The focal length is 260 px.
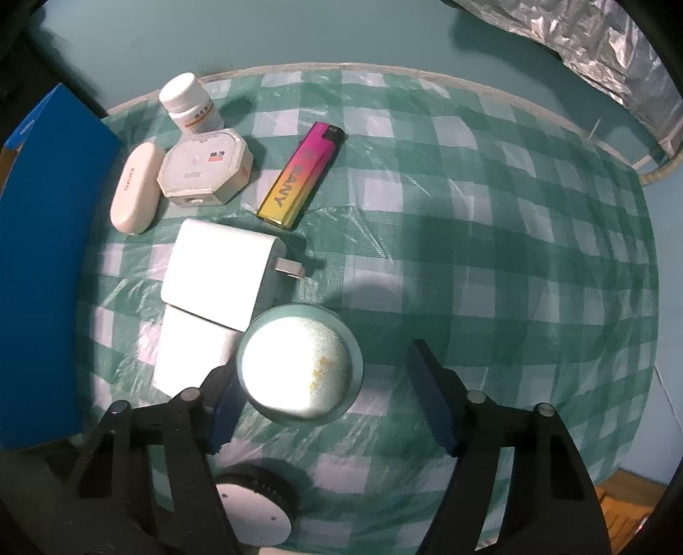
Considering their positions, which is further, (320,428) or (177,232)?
(177,232)

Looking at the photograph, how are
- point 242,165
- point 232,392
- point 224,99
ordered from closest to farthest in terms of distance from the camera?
1. point 232,392
2. point 242,165
3. point 224,99

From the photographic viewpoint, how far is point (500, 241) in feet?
0.476

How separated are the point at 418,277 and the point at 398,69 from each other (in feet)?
0.588

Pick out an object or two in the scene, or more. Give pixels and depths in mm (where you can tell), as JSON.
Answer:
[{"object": "white pill bottle", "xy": [188, 103], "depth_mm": 126}, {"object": "black-rimmed white round lid", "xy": [256, 508]}, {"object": "white block", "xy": [192, 354], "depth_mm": 117}, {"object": "white plug charger", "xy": [222, 273], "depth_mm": 120}, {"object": "octagonal white box", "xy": [205, 167], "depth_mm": 142}, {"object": "round pale-green jar lid", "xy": [299, 363], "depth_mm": 80}]

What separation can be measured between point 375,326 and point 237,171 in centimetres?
12.0

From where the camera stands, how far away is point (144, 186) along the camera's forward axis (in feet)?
0.463

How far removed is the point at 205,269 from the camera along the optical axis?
121mm

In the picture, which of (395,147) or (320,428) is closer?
(320,428)

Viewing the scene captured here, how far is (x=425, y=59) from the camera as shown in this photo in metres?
0.156

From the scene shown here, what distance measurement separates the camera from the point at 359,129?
0.536 ft

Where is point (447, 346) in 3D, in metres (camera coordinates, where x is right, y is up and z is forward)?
(0.066, -0.040, 0.137)

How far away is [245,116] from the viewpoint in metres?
0.172

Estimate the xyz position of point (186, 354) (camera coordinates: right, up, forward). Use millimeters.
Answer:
(-75, -41, 117)

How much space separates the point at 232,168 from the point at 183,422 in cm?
13.5

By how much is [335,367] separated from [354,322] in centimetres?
6.3

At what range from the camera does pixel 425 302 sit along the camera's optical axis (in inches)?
5.59

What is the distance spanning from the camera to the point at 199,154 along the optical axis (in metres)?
0.144
